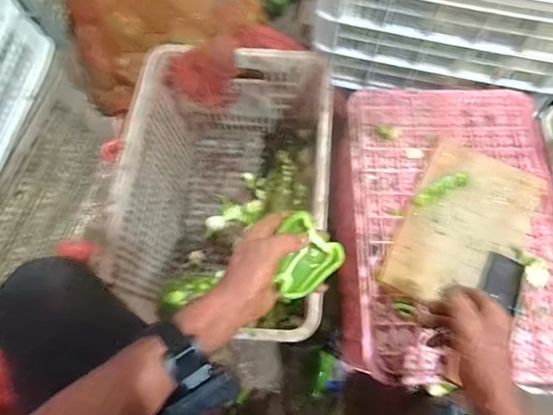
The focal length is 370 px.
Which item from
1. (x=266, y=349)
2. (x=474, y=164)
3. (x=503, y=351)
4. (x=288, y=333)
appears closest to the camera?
(x=503, y=351)

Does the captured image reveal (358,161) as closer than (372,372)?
No

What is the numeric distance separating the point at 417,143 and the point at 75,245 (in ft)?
2.595

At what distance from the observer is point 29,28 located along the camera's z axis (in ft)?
2.257

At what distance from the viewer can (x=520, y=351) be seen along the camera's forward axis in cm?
54.0

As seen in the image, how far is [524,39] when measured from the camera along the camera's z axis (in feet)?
2.040

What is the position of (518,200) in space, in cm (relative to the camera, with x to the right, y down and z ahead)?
(40.7, -1.2, 60.3)

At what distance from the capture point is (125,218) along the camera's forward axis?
656 mm

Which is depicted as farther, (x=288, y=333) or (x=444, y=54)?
(x=444, y=54)

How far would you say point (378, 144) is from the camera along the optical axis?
2.176 feet

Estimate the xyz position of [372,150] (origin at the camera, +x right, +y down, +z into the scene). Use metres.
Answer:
(0.174, -0.103, 0.662)

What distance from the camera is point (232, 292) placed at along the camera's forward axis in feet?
1.202

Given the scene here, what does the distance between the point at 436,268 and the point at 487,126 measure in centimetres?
29.1

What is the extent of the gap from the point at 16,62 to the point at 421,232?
2.436ft

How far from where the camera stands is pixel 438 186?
0.627 meters

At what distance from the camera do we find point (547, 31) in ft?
1.962

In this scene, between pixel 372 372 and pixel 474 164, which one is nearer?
pixel 372 372

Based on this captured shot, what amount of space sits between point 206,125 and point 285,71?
280 millimetres

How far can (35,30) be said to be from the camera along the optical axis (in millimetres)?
698

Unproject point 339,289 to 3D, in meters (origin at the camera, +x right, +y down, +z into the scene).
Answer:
(0.137, 0.179, 0.799)

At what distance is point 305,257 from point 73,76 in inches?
35.74

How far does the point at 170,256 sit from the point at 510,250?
67.1cm

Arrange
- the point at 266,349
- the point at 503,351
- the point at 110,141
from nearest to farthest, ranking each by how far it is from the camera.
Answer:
the point at 503,351 < the point at 266,349 < the point at 110,141
